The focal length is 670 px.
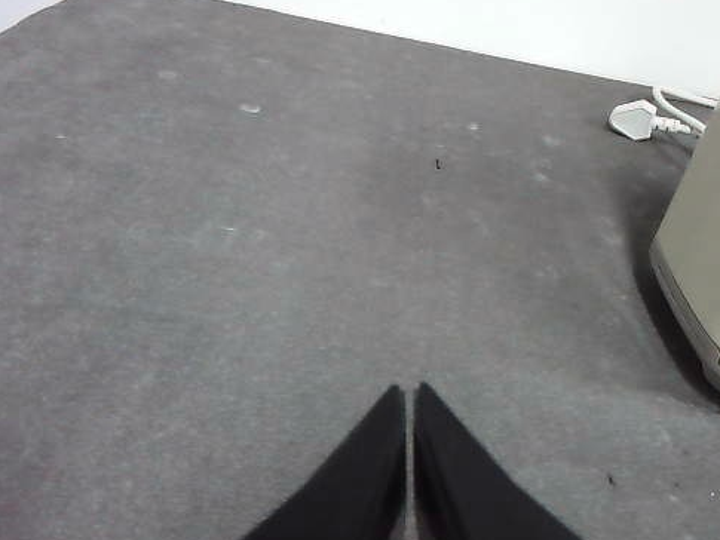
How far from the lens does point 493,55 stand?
0.71 metres

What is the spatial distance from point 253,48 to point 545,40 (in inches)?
12.14

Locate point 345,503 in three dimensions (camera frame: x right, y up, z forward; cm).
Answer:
(-0.2, -2.8, 8.3)

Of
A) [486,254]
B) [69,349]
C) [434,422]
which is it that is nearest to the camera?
[434,422]

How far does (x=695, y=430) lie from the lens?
298mm

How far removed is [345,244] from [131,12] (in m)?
0.40

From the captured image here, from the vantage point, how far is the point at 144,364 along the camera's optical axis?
0.945ft

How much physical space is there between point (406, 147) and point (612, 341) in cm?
22.2

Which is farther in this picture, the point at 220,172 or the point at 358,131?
the point at 358,131

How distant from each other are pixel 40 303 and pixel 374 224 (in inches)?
7.05

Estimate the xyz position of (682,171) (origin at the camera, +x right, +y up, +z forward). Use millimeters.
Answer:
(265, 81, 537)

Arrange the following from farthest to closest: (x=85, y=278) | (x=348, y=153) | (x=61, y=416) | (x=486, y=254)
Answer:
(x=348, y=153)
(x=486, y=254)
(x=85, y=278)
(x=61, y=416)

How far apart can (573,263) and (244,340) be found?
0.21m

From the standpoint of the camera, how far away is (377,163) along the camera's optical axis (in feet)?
1.53

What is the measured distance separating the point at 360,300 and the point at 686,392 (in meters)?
0.17

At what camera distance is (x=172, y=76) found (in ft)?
1.75

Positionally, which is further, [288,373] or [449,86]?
[449,86]

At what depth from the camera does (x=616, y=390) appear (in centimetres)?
31.3

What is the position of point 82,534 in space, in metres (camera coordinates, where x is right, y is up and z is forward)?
(-0.088, -0.084, 0.227)

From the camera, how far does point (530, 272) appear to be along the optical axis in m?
0.38

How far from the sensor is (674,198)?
364 mm

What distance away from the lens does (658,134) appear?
1.904ft

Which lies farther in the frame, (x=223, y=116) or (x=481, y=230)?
(x=223, y=116)
